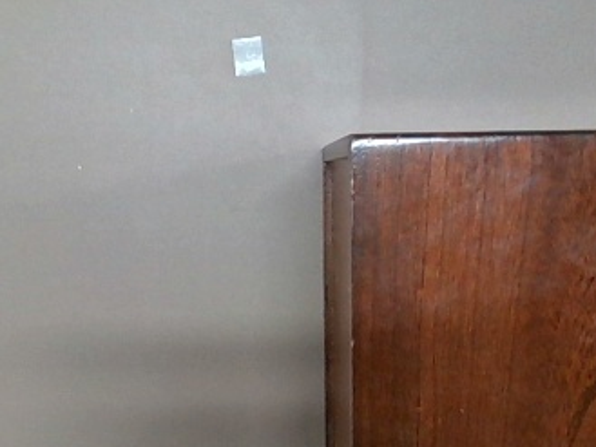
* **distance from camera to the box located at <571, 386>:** 391 mm
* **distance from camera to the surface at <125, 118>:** 568 mm
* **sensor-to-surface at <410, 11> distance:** 574 mm
